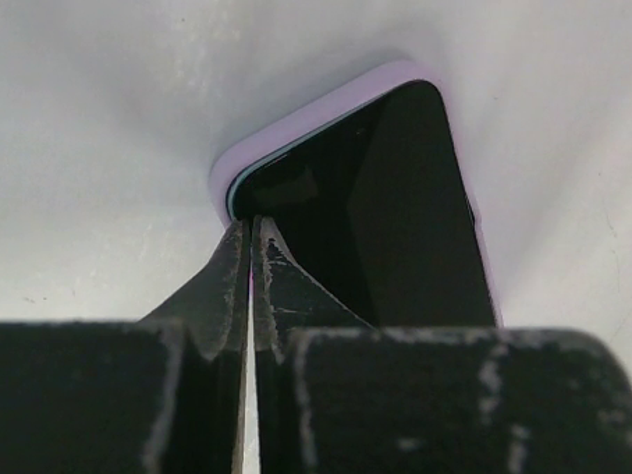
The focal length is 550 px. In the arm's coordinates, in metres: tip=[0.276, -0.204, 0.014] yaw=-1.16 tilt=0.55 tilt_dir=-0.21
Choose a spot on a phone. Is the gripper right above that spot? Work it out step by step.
Phone: pixel (357, 177)
Where the gripper would land: (237, 205)
Error right in the image ≈ 0.034 m
Error up in the image ≈ 0.007 m
Image right, in the arm's axes = (cos(yaw), sin(yaw)) = (cos(-1.16), sin(-1.16)) = (0.399, -0.917)
Image up, in the arm's axes = (-sin(yaw), cos(yaw)) = (0.917, 0.399)
Move = error right · image right + error up · image up = 0.034 · (0.399, -0.917) + 0.007 · (0.917, 0.399) = (0.020, -0.028) m
New position = tip + move = (0.276, -0.204) + (0.020, -0.028) = (0.296, -0.232) m
Distance to move = √(0.020² + (-0.028)²) = 0.034 m
Lined up (within 0.02 m)? 0.034 ≥ 0.02, so no
